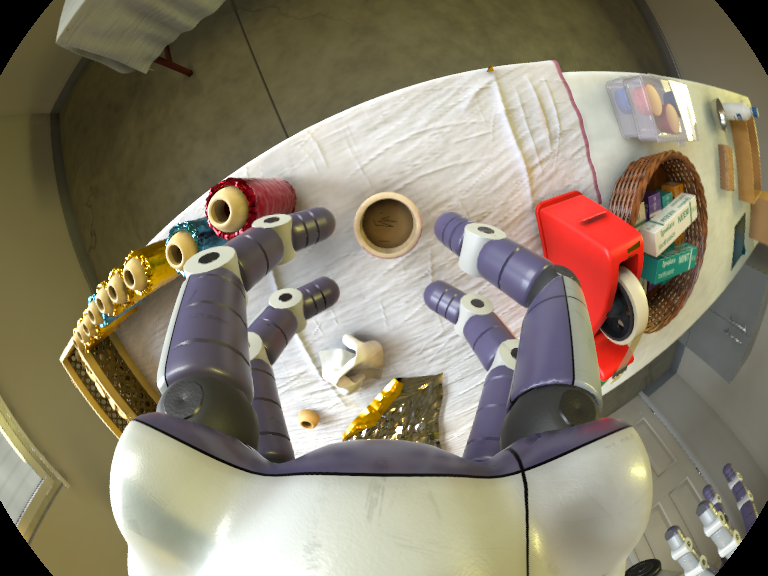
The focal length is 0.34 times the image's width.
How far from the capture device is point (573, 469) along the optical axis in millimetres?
31

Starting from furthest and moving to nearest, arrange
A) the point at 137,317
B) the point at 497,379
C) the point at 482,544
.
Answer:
the point at 137,317 → the point at 497,379 → the point at 482,544

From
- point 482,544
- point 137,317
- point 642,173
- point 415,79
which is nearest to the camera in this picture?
point 482,544

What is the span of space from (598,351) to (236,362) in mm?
355

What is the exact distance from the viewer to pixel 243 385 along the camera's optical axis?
0.065 meters

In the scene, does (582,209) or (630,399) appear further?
(630,399)

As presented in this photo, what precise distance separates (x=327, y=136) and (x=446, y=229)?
17.0cm

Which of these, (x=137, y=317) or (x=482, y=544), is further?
(x=137, y=317)

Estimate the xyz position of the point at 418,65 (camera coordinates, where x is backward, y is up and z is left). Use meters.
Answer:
(-0.763, 0.861, -0.133)

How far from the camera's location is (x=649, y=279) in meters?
0.239

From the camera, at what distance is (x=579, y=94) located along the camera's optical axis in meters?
0.203

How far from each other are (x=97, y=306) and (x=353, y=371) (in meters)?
0.363

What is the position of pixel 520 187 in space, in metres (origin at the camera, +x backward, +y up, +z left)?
(-0.256, 0.113, -0.154)

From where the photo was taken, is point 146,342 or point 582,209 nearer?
point 582,209

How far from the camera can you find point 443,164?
25.0 cm

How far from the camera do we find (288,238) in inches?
6.00

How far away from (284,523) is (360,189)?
10.67 inches

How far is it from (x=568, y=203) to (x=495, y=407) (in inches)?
10.00

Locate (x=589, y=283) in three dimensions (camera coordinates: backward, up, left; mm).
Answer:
(-211, 5, -208)

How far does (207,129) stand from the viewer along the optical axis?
0.828 m

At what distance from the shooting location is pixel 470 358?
34.1 cm

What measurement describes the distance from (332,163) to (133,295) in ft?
0.881

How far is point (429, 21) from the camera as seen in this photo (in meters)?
0.673
